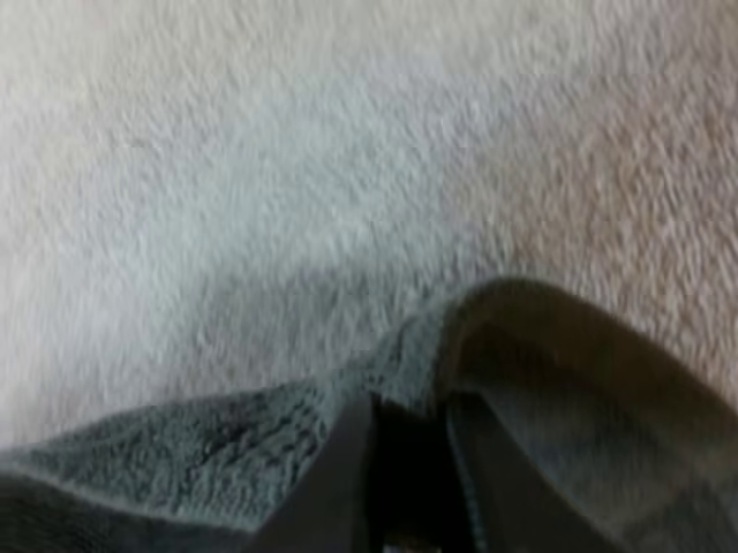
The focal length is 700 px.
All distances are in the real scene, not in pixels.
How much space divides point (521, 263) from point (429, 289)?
0.031 m

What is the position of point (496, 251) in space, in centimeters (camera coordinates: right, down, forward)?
(3.4, -1.0, 20.0)

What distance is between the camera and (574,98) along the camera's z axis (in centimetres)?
18.3

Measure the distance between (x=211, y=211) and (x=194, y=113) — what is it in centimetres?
3.7

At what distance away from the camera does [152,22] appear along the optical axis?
0.271 metres

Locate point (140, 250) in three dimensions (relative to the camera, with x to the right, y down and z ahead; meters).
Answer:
(-0.096, -0.015, 0.285)

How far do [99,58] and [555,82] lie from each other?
7.66 inches

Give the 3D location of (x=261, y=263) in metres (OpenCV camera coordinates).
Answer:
(-0.041, -0.009, 0.249)

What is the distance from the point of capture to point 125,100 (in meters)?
0.283

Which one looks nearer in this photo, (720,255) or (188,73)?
(720,255)

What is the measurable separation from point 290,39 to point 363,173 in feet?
0.177

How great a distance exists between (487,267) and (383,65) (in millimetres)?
70

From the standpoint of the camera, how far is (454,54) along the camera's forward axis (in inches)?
7.86

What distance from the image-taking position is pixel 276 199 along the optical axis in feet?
0.801

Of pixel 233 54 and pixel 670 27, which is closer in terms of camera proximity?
pixel 670 27

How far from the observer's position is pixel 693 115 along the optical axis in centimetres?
16.8

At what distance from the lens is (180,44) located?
0.264m

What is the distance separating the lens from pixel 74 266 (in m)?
0.309

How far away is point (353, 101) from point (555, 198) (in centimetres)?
7.3

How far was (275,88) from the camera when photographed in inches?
9.48
